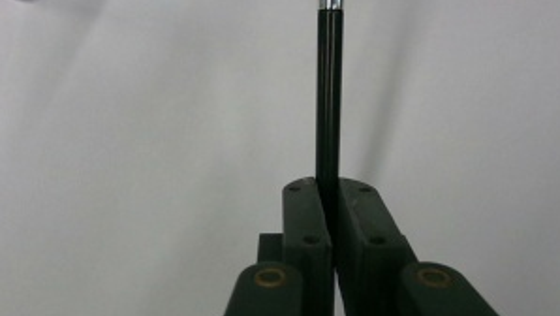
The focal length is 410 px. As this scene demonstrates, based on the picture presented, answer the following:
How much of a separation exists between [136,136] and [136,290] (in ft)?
0.196

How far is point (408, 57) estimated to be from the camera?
170mm

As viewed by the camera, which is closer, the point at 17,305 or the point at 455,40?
the point at 17,305

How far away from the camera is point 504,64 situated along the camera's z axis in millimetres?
167

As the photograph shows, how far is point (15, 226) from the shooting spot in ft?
0.514

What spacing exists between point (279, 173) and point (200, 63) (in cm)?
5.8

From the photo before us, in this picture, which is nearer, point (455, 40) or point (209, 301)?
point (209, 301)

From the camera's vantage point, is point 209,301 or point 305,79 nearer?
point 209,301

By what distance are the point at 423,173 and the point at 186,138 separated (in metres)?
0.093

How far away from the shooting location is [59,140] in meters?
0.166

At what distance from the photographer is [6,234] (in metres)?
0.156

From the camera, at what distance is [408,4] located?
0.177 metres

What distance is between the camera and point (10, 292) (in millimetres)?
149

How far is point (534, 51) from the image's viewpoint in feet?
0.550

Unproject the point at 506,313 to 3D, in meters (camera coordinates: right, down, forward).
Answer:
(0.081, 0.055, 0.138)

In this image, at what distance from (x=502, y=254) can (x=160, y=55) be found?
0.156 meters

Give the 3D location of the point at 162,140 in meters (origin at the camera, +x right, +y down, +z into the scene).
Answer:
(-0.046, -0.007, 0.164)
